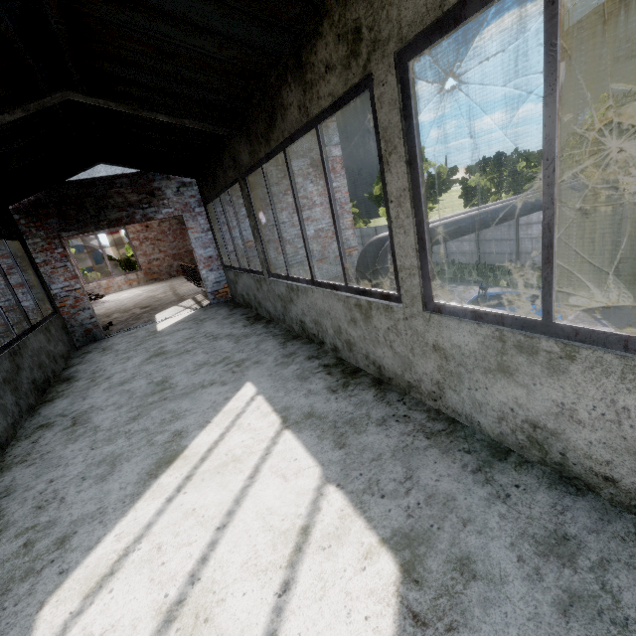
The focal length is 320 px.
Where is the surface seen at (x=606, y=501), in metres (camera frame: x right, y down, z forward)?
(1.41, 0.90, 1.56)

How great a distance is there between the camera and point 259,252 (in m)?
4.97

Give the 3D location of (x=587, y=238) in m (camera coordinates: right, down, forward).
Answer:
(11.71, -3.47, 13.80)

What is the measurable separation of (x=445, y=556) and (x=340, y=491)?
0.65 m

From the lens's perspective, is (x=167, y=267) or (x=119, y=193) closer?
(x=119, y=193)

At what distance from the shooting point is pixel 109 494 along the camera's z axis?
2338 mm

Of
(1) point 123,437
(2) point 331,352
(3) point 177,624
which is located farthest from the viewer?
(2) point 331,352

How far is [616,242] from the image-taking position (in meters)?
13.1

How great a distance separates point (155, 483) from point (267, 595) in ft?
4.26

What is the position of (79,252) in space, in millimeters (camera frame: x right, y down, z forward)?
(-59467, -16196, 79125)

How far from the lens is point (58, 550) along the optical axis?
1970mm

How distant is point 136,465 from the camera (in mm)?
2590

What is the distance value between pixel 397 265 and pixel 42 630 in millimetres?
2827

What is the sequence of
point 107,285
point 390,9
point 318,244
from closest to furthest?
point 390,9 < point 318,244 < point 107,285

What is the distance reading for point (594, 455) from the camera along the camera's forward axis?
154 cm

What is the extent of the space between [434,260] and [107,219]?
26.0 meters

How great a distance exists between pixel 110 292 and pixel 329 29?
668 inches

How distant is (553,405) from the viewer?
1.64 meters

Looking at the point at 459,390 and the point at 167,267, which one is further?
the point at 167,267

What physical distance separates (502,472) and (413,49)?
2379 mm

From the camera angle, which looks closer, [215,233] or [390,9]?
[390,9]

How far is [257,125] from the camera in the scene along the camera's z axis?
355 cm

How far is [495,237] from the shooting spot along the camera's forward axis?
22.5 m
